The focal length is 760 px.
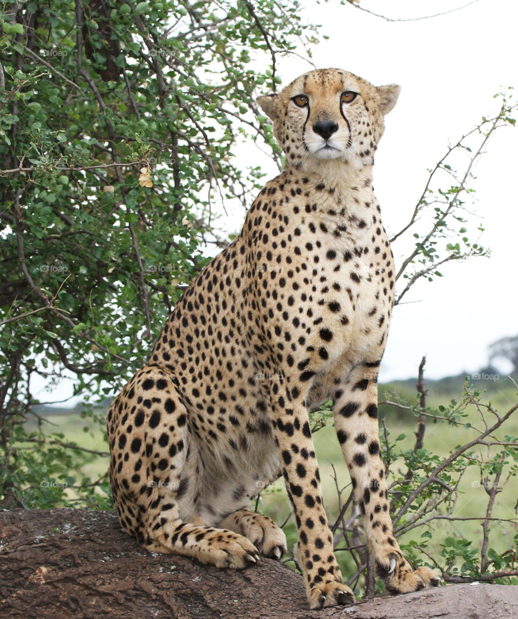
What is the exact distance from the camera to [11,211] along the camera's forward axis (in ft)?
15.6

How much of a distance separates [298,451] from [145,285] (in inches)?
74.9

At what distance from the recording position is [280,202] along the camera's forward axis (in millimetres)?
3559

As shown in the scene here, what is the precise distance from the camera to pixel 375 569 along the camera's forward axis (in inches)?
128

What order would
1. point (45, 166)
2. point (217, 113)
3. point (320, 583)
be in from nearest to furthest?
point (320, 583)
point (45, 166)
point (217, 113)

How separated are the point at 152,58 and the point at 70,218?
125 centimetres

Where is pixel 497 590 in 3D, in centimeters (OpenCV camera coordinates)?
(90, 106, 287)

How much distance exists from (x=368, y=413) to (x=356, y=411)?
53mm

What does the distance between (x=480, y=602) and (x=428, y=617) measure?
0.20 m

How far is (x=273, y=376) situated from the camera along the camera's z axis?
11.1ft

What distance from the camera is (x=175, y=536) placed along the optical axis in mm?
3541

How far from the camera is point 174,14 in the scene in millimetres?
4945

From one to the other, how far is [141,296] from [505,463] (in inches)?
98.7

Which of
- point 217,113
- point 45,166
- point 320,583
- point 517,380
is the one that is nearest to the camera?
point 320,583

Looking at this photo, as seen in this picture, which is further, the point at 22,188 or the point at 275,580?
the point at 22,188

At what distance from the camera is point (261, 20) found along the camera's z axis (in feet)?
17.1

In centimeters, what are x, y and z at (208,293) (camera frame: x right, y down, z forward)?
(-26, -8, 388)

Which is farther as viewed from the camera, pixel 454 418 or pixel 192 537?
pixel 454 418

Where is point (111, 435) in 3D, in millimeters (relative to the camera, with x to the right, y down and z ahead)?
(-749, 639, 3846)

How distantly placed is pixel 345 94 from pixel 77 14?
2347mm

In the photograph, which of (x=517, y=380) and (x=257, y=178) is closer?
(x=257, y=178)

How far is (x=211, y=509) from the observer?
3926mm

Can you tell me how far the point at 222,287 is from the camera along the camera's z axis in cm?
382
